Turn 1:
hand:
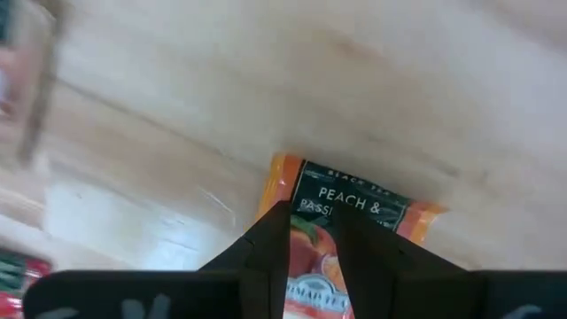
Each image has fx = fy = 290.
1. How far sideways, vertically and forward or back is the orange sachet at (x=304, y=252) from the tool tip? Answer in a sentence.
The fingertips will meet the orange sachet at (x=304, y=252) after a gripper-frame move of 0.3 cm left, 1.6 cm down and 0.4 cm back.
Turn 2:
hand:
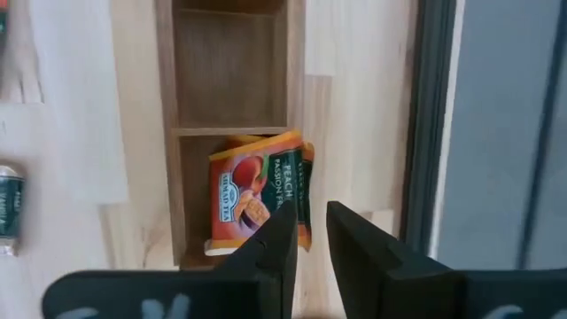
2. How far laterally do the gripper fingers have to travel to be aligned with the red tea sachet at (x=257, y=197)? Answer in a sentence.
In the left-right direction, the red tea sachet at (x=257, y=197) is displaced from the claw by 2.7 cm left.
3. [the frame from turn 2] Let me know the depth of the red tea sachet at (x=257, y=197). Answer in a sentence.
The red tea sachet at (x=257, y=197) lies at roughly 17.4 cm from the camera.
